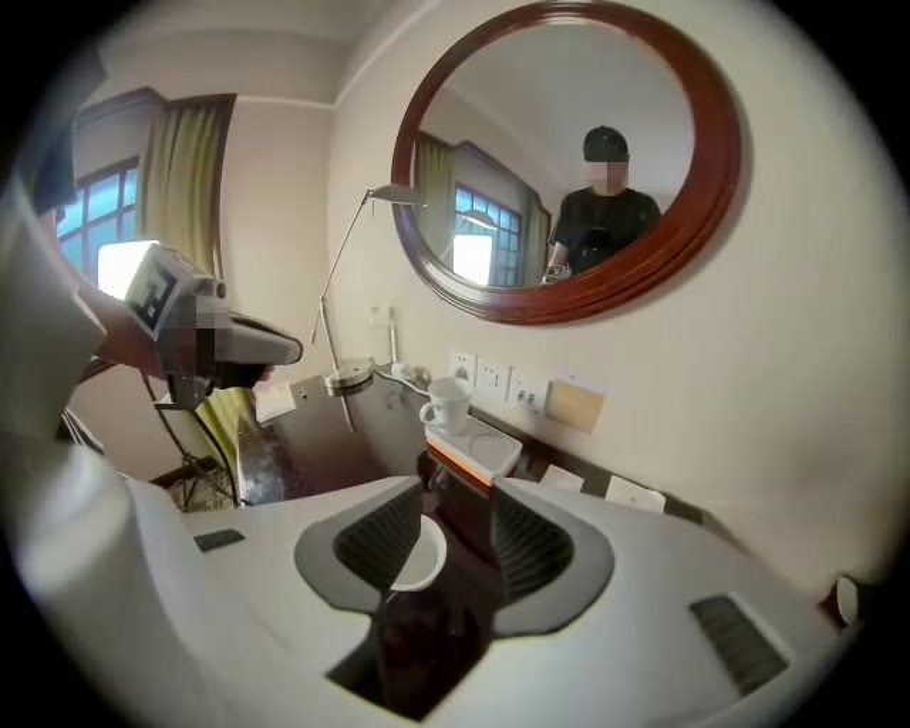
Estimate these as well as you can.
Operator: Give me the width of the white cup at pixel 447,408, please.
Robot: Approx. 7.3 centimeters
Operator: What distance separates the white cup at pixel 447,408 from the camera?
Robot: Approx. 37.5 centimeters
